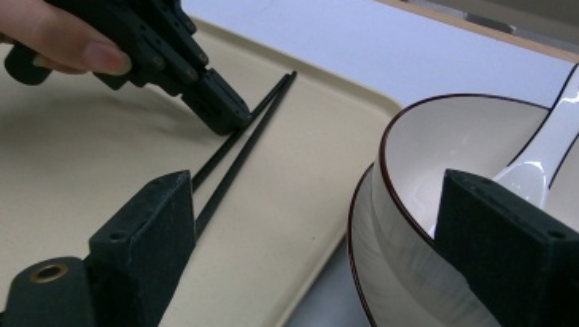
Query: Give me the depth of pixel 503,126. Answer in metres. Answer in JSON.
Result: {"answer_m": 0.165}
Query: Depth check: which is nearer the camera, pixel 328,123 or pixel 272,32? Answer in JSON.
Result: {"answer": "pixel 328,123"}
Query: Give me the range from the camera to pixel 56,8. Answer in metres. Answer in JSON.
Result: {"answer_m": 0.157}
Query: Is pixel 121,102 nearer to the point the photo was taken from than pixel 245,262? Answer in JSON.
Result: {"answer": false}
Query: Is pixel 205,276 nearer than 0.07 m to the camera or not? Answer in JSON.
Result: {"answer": false}
